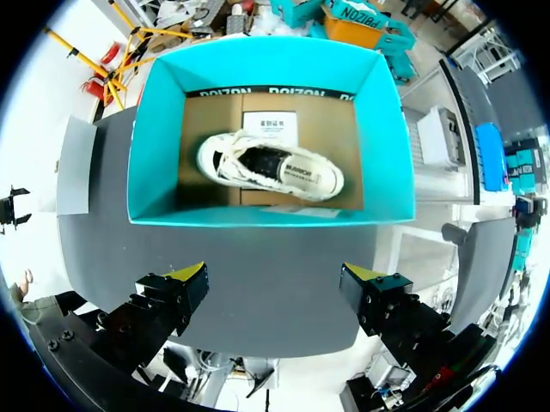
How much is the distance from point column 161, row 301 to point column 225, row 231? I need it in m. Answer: About 0.292 m.
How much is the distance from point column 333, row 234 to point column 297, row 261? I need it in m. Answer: About 0.091 m.
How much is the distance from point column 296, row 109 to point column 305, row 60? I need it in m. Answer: About 0.114 m.
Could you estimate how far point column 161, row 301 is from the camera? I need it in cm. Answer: About 6.1 cm.
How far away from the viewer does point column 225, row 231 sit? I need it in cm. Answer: About 34.9 cm.
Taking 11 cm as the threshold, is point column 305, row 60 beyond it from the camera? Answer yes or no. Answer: Yes.
